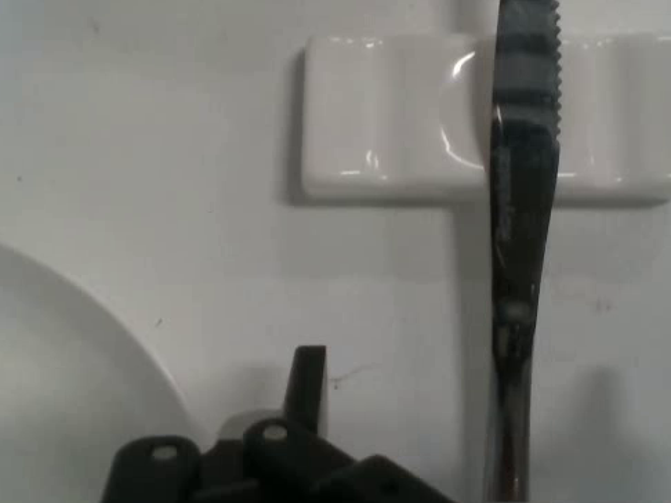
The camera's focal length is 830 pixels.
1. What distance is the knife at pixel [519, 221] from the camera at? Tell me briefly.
Roughly 22.4 centimeters from the viewpoint.
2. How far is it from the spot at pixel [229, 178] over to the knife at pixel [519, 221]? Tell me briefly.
About 8.1 centimeters, straight-line.
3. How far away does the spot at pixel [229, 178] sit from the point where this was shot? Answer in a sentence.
That's 23.5 centimeters.
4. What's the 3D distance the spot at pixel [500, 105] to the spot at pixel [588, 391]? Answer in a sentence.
I'd say 8.4 centimeters.
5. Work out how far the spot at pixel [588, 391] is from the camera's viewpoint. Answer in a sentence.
I'd say 23.4 centimeters.
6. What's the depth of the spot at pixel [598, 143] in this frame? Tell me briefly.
22.3 centimeters, roughly.
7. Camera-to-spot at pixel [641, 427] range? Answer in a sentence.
That's 23.4 centimeters.
